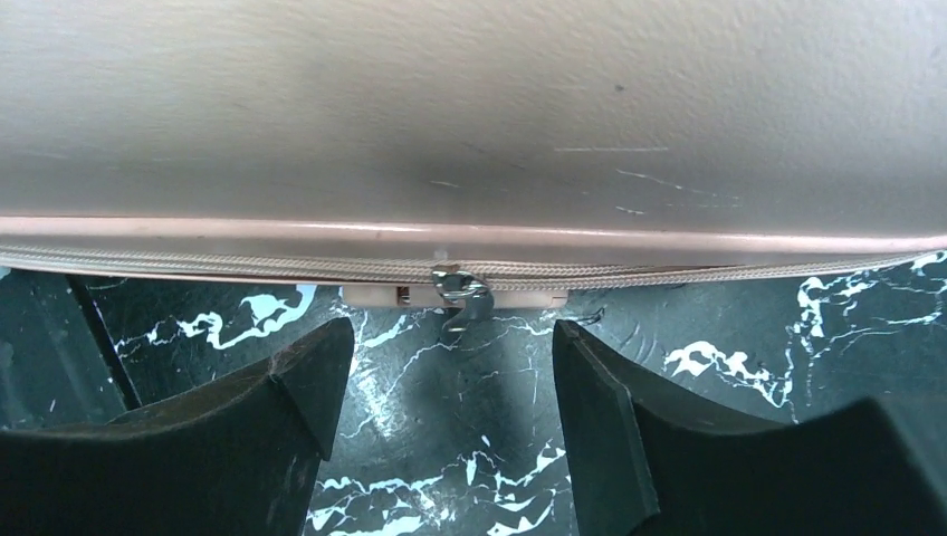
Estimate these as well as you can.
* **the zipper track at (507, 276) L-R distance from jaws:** 1.7 cm to the right.
